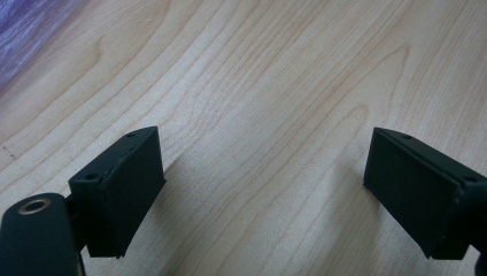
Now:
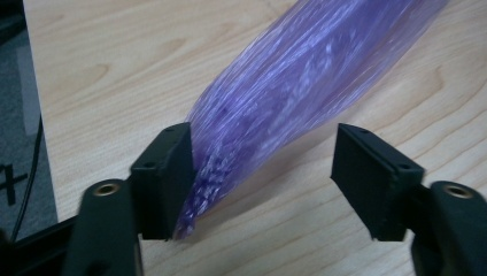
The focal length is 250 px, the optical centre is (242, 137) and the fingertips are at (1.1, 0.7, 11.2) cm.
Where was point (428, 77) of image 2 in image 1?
[86, 54]
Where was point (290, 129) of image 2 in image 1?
out of view
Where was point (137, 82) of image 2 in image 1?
out of view
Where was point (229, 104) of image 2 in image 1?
out of view
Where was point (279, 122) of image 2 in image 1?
out of view
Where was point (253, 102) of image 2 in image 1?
out of view
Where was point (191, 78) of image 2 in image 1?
out of view
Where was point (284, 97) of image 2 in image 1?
out of view
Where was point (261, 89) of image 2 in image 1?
out of view
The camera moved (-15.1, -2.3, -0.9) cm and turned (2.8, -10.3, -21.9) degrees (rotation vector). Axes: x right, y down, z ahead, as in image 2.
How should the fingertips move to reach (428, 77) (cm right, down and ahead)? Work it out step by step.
Same point in image 1: (86, 54)
Lens distortion: small
With the camera's turn undone = (86, 54) rotated by (-2.8, 10.3, 21.9) degrees = (179, 34)
Parallax in x = 179 − 428 = -249 px
Pixels from centre = 179 − 242 = -63 px
Depth = (focal length × move right − pixels from centre × move ahead) ÷ parallax = (250 × (-15.1) − (-63) × (-0.9)) ÷ (-249) = (-3775 − 56.7) ÷ (-249) = -3831.7 ÷ (-249) = 15.4 cm
Right of the camera ≈ 11.7 cm
Down from the camera ≈ -3.7 cm
Offset = (right, down, depth) − fingertips = (11.7, -3.7, 15.4) − (1.1, 0.7, 11.2) = (10.6, -4.4, 4.2) cm
Would the fingertips close on that exact spot? no
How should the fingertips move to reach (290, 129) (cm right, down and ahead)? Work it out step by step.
Same point in image 1: out of view, so can't triangulate
Depth ≈ 12.4 cm
Right of the camera = (x − centre x) × depth ÷ focal length = (290 − 242) × 12.4 ÷ 250 = 2.4 cm
Down from the camera = (y − centre y) × depth ÷ focal length = (129 − 137) × 12.4 ÷ 250 = -0.4 cm
Offset = (right, down, depth) − fingertips = (2.4, -0.4, 12.4) − (1.1, 0.7, 11.2) = (1.3, -1.1, 1.2) cm
Would the fingertips close on that exact spot? maybe
